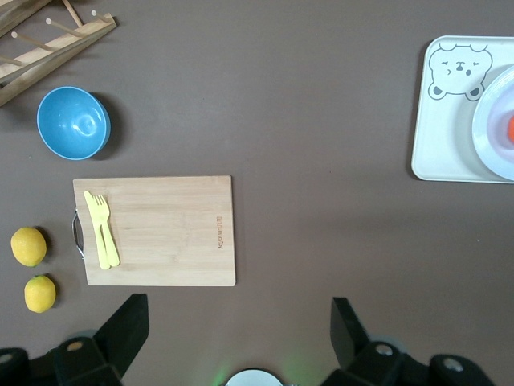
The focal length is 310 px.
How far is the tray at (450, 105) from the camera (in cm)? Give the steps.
Physical size ~ 26.9 cm
Opposite edges: (462, 36), (462, 181)
Size in pixels = 181 - 36 = 145 px
Depth = focal length * physical size / size in pixels = 310 * 26.9 / 145 = 57.5 cm
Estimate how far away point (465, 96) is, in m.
0.585
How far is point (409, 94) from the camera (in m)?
0.594
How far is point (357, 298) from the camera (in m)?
0.674
